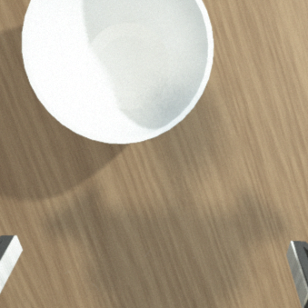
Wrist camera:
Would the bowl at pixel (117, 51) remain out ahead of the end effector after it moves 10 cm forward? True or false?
True.

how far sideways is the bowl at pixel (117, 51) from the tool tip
Close to 4.0 cm left.

